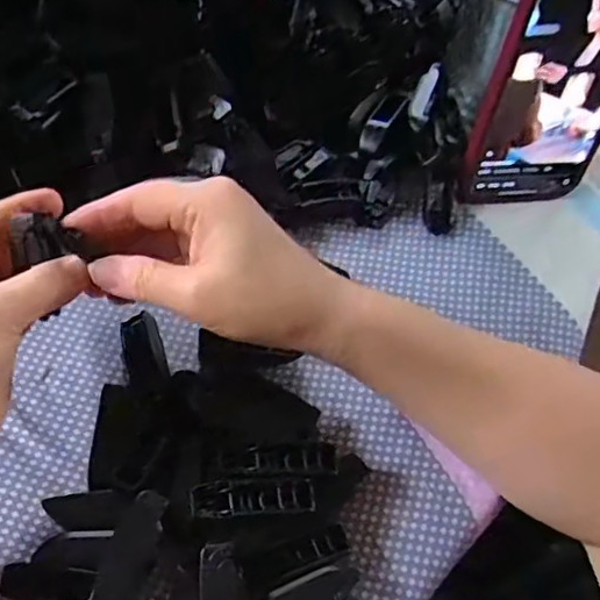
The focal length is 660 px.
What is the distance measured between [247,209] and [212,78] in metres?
0.14

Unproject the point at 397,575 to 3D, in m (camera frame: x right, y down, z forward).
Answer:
(0.046, 0.132, 0.308)

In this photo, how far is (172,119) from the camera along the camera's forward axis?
1.232 ft

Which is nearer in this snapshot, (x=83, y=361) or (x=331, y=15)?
(x=83, y=361)

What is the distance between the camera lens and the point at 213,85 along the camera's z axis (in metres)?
0.39

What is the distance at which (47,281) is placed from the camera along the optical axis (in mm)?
268

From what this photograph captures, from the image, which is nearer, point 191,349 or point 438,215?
point 191,349

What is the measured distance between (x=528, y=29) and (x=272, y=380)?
0.22 m

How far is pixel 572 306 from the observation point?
0.42m

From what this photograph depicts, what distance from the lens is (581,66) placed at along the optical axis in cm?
39.5

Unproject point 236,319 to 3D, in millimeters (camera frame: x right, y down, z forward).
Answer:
(-27, 9, 277)

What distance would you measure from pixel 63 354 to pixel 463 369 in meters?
0.20

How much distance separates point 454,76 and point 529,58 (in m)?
0.07

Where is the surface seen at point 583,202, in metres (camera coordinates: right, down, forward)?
(0.174, -0.057, 0.452)

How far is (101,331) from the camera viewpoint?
34.9cm

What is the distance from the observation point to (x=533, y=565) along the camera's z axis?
0.52m

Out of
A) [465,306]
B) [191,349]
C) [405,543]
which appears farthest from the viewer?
[465,306]

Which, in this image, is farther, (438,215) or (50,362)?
(438,215)

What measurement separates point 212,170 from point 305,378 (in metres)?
0.13

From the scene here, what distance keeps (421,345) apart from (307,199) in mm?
136

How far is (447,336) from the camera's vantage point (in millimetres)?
304

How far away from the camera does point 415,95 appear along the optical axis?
0.44 meters

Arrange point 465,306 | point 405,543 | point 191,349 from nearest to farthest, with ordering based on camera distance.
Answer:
point 405,543
point 191,349
point 465,306
